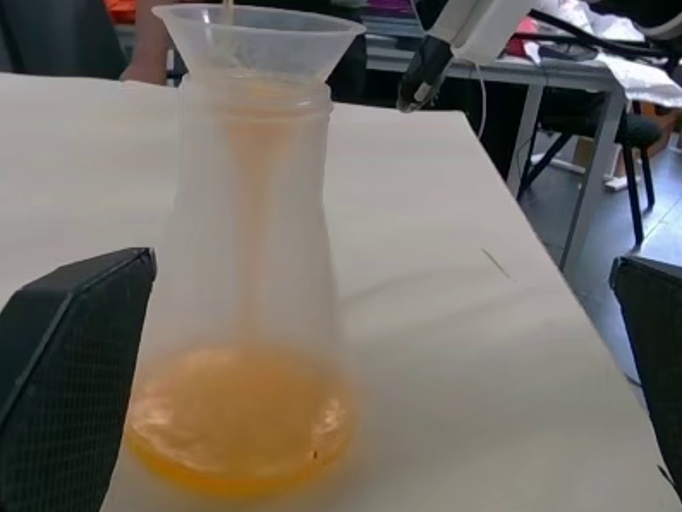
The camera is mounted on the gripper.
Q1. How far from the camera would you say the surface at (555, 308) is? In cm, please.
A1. About 38.2 centimeters.

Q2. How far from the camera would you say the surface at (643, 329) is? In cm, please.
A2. About 9.3 centimeters.

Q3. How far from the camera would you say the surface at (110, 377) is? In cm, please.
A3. About 8.1 centimeters.

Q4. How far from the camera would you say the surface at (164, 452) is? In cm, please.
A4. About 22.1 centimeters.

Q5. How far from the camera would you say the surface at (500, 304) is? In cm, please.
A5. About 37.7 centimeters.

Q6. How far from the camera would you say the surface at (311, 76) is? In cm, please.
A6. About 17.9 centimeters.

